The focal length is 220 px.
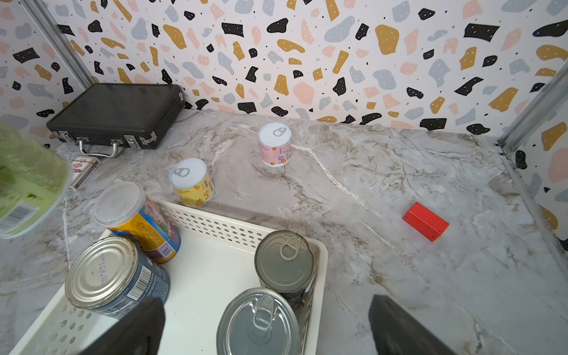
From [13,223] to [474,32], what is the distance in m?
0.713

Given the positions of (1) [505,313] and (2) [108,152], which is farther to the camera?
(2) [108,152]

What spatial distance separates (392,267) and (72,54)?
0.973 metres

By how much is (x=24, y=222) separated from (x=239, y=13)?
515mm

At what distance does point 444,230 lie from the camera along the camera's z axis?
0.384m

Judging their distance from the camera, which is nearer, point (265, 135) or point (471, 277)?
point (471, 277)

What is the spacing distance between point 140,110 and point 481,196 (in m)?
0.798

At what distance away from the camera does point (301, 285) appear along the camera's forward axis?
254mm

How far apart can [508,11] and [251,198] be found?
1.858ft

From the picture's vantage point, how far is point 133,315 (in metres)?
0.076

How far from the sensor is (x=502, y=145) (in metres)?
0.576

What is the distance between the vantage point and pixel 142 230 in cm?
29.9

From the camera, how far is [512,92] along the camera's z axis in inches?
20.28

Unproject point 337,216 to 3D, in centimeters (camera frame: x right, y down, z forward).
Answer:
(10.2, 7.0, 43.3)

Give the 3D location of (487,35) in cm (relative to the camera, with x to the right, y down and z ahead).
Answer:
(38.8, -25.2, 45.6)

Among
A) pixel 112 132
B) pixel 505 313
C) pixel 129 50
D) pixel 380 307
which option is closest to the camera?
pixel 380 307

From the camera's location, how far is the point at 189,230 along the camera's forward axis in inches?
15.99

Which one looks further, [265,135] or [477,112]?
[477,112]

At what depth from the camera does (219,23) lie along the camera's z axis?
514 millimetres

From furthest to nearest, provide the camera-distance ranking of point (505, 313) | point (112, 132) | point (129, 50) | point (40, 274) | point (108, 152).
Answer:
point (129, 50)
point (108, 152)
point (112, 132)
point (40, 274)
point (505, 313)

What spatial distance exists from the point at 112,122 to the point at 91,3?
278 millimetres

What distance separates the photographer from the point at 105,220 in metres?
0.265

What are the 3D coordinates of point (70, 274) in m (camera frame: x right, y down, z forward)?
(-0.270, 0.114, 0.255)
